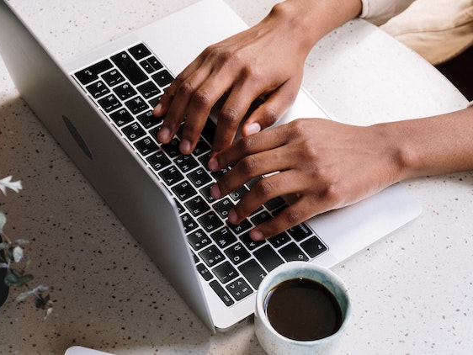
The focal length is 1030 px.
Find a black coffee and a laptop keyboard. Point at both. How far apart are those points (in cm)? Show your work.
Black coffee: pixel (303, 309), depth ≈ 82.4 cm
Laptop keyboard: pixel (192, 179), depth ≈ 93.4 cm
Gap in the image plane ≈ 14.1 cm
Depth gap = 93.4 - 82.4 = 11.0 cm
Total distance = √(gap in the image plane² + depth gap²) = √(14.1² + 11.0²) = 17.9 cm
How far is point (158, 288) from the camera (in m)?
0.89
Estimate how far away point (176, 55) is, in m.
1.03
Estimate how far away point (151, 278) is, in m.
0.89
